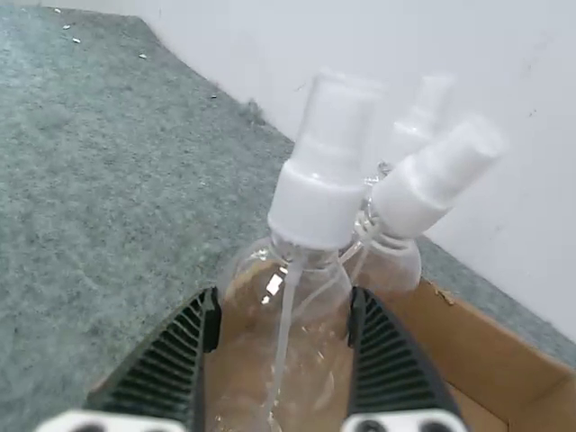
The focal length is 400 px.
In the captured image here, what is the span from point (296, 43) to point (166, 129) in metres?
0.139

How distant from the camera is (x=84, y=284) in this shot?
20.8cm

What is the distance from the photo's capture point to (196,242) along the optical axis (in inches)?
10.26

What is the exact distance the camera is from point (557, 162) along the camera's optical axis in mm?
277

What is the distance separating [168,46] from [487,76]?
364 mm

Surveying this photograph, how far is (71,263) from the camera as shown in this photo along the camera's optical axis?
8.49 inches

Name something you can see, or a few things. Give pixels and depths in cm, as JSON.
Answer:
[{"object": "bottle", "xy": [298, 298], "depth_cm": 12.3}]

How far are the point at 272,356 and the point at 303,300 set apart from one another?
2.2cm

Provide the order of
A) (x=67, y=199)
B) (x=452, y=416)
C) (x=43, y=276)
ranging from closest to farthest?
(x=452, y=416) < (x=43, y=276) < (x=67, y=199)

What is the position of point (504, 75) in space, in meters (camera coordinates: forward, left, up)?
(0.282, -0.144, 0.098)

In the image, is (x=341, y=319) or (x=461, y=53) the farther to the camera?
(x=461, y=53)

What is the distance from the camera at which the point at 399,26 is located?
31.3 cm

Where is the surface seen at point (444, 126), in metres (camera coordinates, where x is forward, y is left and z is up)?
(0.312, -0.113, 0.069)

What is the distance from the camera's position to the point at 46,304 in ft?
0.631

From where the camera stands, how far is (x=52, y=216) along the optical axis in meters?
0.237

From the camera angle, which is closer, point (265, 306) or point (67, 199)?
point (265, 306)

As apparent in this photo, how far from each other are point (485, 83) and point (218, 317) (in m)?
0.263

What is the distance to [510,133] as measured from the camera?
289 millimetres
